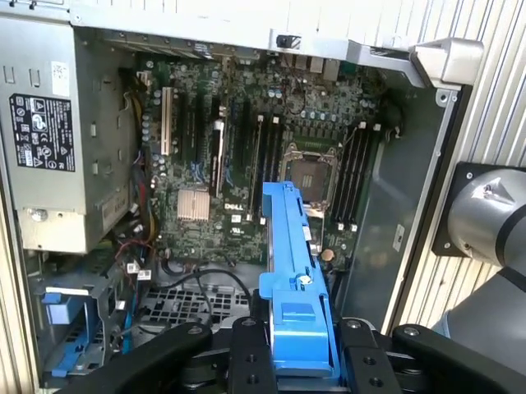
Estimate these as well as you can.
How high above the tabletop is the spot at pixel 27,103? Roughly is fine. It's 171 mm up.
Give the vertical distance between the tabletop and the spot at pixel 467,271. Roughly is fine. It's 0 mm up.
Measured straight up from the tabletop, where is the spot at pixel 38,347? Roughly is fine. Its height is 168 mm.
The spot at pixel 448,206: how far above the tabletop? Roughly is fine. Its height is 0 mm.
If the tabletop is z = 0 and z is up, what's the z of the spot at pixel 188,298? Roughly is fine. Its height is 40 mm.
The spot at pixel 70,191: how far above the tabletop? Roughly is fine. Its height is 171 mm.
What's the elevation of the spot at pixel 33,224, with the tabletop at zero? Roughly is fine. Its height is 172 mm.
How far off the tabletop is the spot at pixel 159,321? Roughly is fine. Its height is 98 mm.
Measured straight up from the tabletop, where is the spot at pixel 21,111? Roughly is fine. Its height is 171 mm.
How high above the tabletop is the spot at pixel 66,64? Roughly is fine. Its height is 169 mm.
